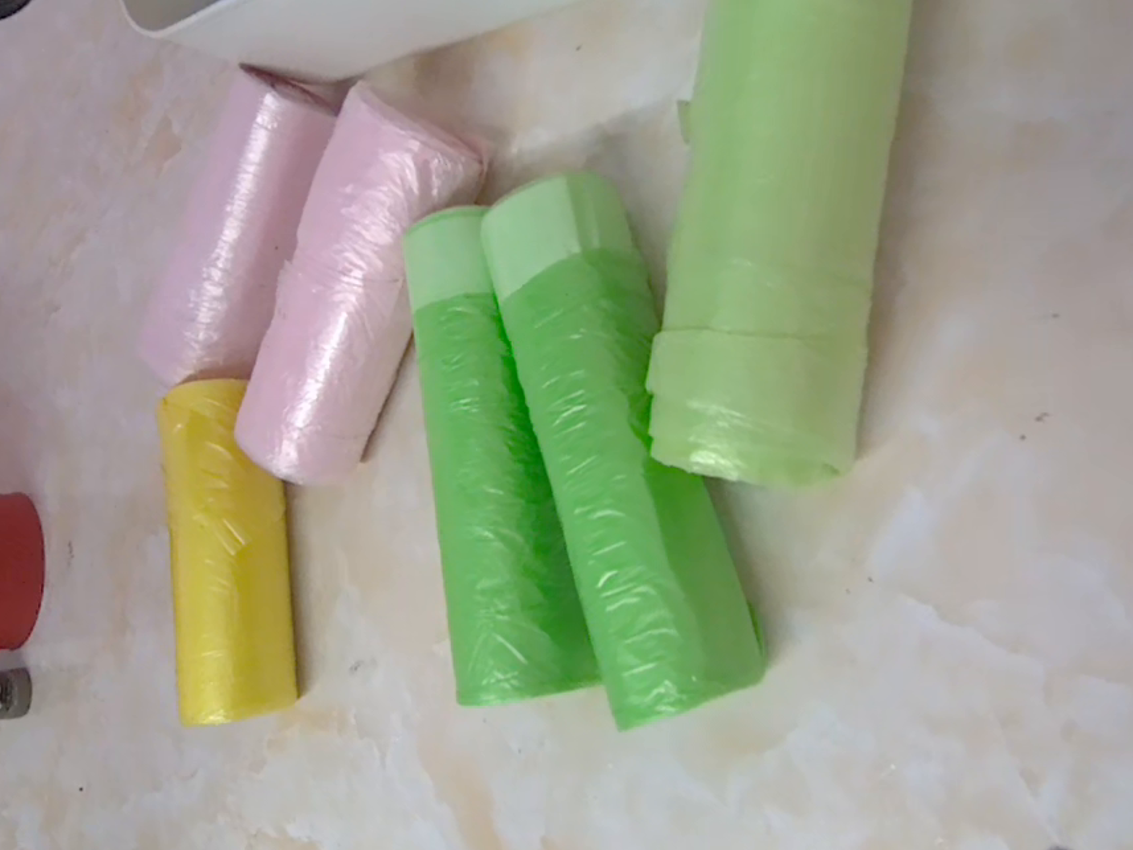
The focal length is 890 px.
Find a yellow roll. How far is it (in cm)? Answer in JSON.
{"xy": [224, 497], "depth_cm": 36.3}
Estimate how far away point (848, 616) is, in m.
0.241
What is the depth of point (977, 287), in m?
0.226
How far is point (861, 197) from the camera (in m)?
0.218
